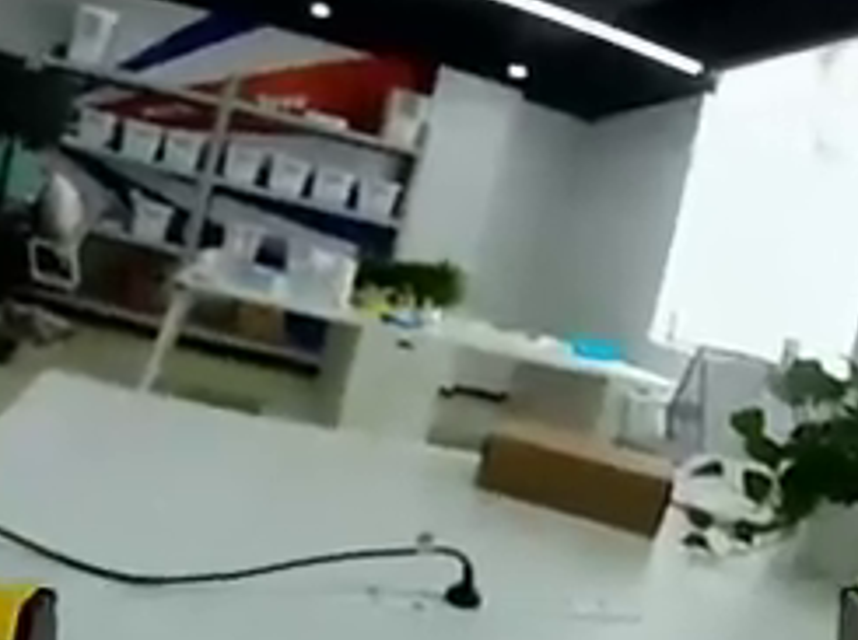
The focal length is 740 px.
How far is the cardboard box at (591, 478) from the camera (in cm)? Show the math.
Actual size: about 30.1 cm
Edges: (483, 448), (665, 499)
Size in pixels = sqrt((665 - 483)^2 + (499 - 448)^2) = 189 px
Depth = focal length * actual size / size in pixels = 740 * 30.1 / 189 = 117.9 cm
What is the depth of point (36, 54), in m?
5.75
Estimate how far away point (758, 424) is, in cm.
112.5
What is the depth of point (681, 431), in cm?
323.2
